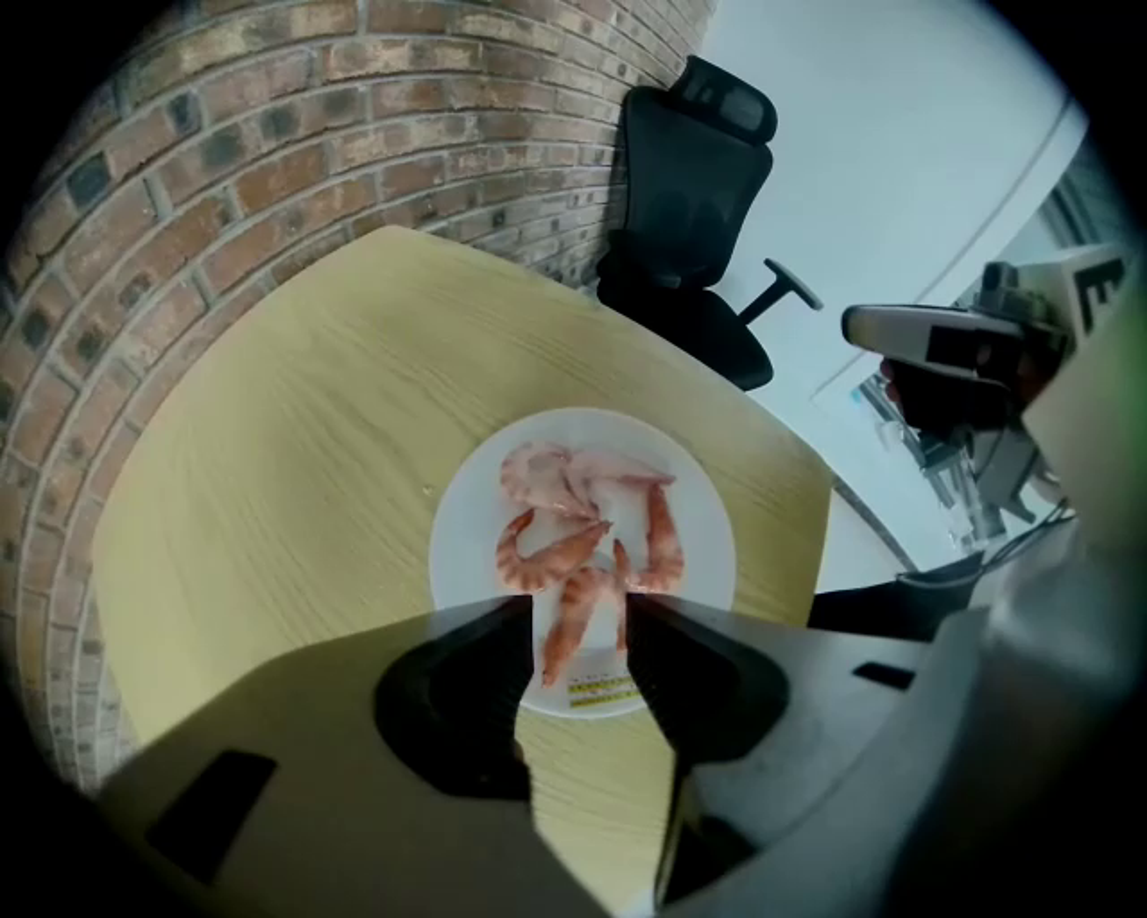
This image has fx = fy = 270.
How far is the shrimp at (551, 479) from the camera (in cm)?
14.8
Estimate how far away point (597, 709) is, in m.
0.095
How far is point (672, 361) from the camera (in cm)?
20.4
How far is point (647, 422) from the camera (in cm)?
17.3
